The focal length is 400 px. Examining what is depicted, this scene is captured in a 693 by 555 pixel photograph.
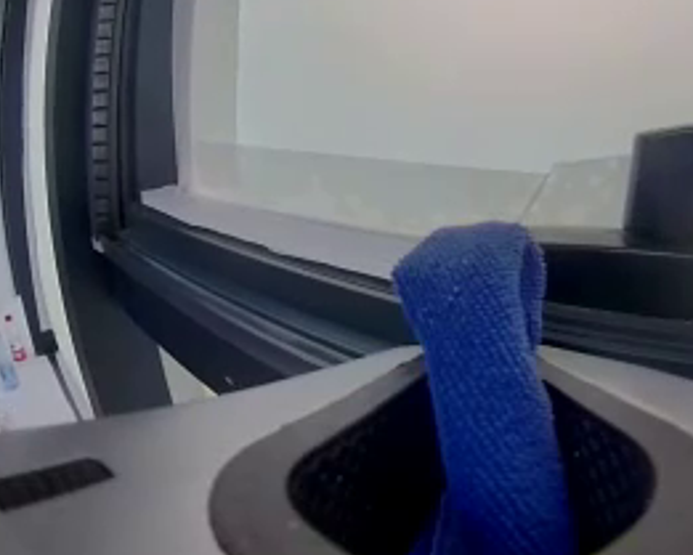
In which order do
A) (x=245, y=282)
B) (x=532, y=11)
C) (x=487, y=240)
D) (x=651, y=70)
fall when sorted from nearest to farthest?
(x=487, y=240) → (x=651, y=70) → (x=532, y=11) → (x=245, y=282)

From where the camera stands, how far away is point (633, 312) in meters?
0.107

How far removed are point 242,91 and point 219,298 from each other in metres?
0.163

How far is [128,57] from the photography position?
0.312m

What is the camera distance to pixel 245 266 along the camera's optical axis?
0.218 m

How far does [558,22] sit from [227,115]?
10.34 inches

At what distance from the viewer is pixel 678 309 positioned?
0.097 meters

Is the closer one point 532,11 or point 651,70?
point 651,70

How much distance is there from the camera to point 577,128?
13.4cm

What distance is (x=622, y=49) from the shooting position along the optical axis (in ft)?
0.360

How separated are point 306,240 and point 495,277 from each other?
0.515ft

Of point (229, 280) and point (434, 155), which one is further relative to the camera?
point (229, 280)

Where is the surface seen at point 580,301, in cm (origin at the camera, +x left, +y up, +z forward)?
(-7.4, -1.1, 11.8)

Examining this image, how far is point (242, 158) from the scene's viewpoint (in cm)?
30.7

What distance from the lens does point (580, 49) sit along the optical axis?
4.79 inches

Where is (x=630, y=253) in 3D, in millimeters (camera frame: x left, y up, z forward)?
(-85, 3, 103)

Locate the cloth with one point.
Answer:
(473, 381)

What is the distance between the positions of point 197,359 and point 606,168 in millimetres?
264
